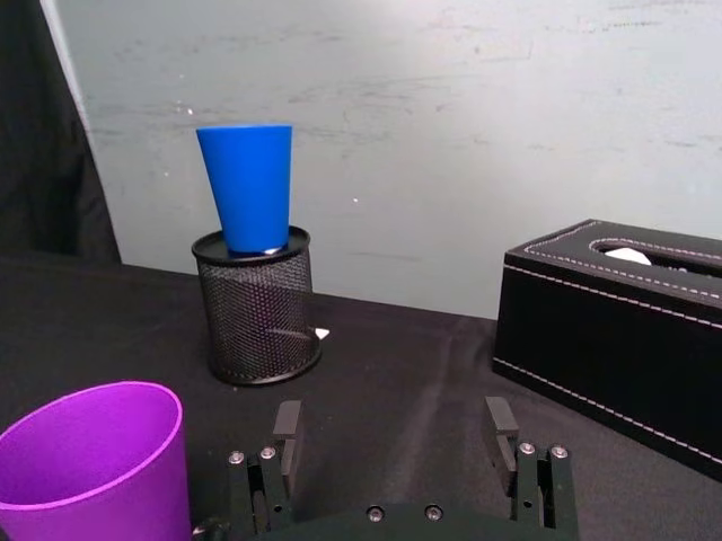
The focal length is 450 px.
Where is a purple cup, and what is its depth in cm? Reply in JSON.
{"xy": [94, 462], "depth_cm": 18.9}
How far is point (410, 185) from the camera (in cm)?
67.4
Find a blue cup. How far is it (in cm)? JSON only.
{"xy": [246, 158], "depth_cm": 27.6}
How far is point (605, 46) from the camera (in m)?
0.514
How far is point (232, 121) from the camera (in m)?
0.764
